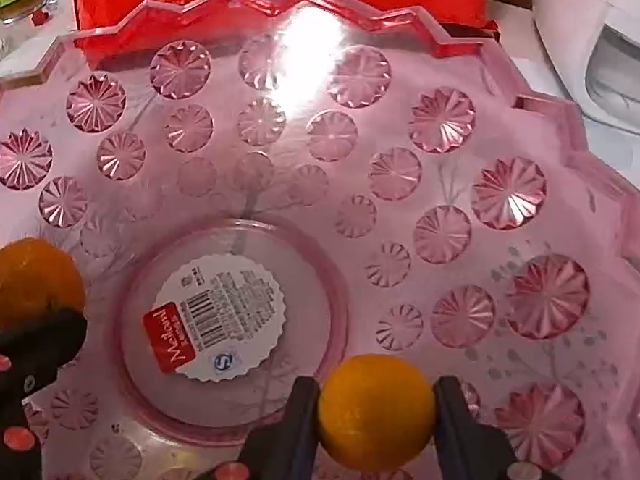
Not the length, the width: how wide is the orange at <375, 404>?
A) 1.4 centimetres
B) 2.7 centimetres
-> B
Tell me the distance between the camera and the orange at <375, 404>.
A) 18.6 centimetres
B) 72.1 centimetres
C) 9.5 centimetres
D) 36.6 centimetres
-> C
